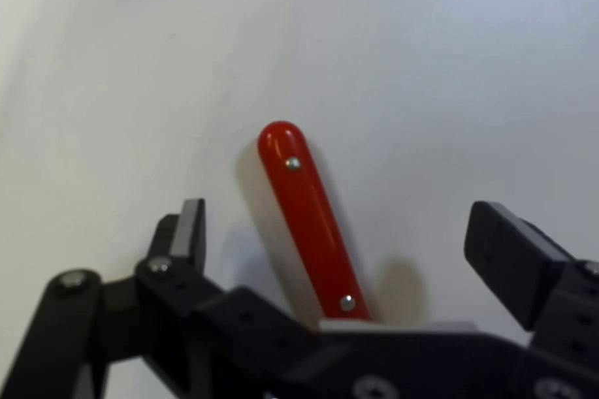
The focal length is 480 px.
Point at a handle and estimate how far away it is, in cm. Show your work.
Location: (309, 216)
Edge pixels: (272, 122), (350, 318)
Size in pixels = sqrt((350 - 272)**2 + (318 - 122)**2) = 211 px
Actual size ~ 7.3 cm
Depth = focal length * actual size / size in pixels = 480 * 7.3 / 211 = 16.6 cm
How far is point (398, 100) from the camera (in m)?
0.180
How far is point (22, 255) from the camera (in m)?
0.176
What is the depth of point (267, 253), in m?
0.175
